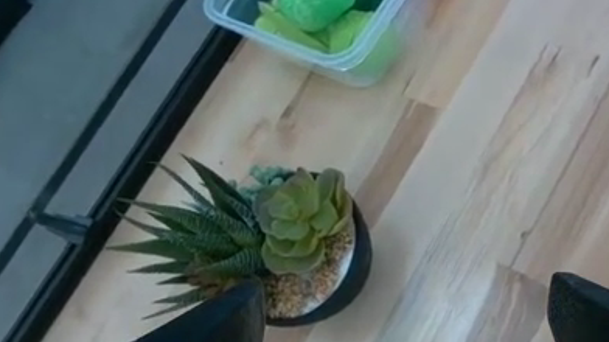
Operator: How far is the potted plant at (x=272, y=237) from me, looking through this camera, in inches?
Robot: 12.1 in
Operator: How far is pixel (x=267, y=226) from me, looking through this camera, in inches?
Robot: 12.2 in
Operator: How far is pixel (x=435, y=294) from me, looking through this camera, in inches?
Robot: 12.7 in
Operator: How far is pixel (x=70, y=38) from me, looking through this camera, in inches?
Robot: 91.6 in
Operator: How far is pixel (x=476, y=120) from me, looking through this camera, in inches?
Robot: 14.3 in
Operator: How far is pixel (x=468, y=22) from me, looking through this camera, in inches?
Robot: 15.8 in
